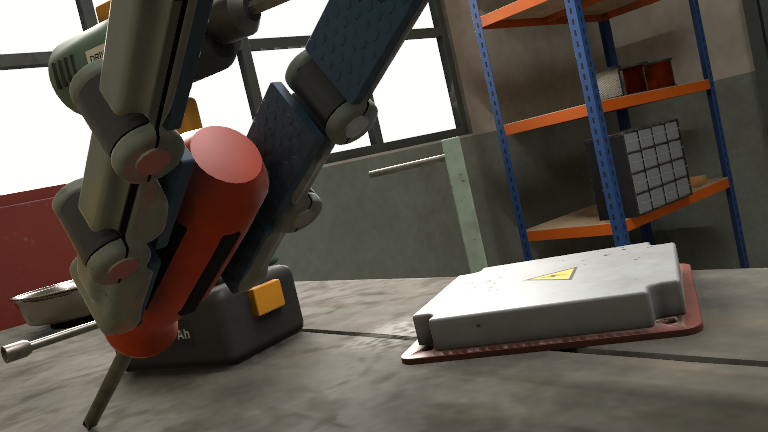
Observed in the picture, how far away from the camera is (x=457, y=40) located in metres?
2.973

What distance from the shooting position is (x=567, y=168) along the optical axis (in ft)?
11.099

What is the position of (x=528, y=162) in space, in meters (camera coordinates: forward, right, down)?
(3.199, 0.674, -0.250)

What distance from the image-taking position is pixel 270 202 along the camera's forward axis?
20.7 cm

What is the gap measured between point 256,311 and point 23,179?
1799mm

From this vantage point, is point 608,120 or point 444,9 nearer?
point 444,9

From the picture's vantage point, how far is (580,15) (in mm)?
2330

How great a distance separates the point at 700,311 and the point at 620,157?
223.8cm

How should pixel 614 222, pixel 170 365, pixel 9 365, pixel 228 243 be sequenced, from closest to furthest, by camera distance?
pixel 228 243 → pixel 170 365 → pixel 9 365 → pixel 614 222

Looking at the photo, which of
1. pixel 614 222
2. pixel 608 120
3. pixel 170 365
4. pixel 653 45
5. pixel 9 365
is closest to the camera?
pixel 170 365

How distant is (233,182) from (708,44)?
3.406 m

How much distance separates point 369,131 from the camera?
8.804ft

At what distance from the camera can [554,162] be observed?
10.899 ft

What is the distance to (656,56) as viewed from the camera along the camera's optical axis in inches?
130.80

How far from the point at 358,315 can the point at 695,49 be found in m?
3.217

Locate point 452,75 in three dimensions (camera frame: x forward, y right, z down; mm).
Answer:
(2963, 296, -607)

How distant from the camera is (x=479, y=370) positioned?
27.3 cm

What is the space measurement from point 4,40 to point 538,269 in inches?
78.68

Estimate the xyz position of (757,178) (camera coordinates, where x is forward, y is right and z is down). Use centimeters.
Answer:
(309.3, 168.5, -16.9)

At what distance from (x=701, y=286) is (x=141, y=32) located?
0.919 feet

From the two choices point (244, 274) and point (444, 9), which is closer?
point (244, 274)

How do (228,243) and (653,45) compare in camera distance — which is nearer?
(228,243)

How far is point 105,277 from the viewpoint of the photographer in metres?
0.175
